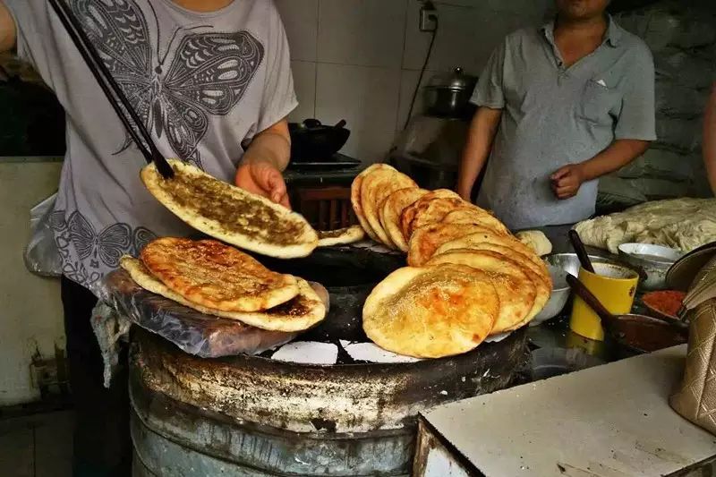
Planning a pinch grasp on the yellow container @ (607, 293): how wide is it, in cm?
~9 centimeters.
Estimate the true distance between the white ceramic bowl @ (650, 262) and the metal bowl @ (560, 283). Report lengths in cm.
~24 centimeters.
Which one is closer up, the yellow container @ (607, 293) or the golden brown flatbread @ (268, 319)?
The golden brown flatbread.
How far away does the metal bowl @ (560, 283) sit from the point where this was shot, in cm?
~114 centimeters.
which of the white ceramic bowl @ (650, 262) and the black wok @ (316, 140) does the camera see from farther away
The black wok.
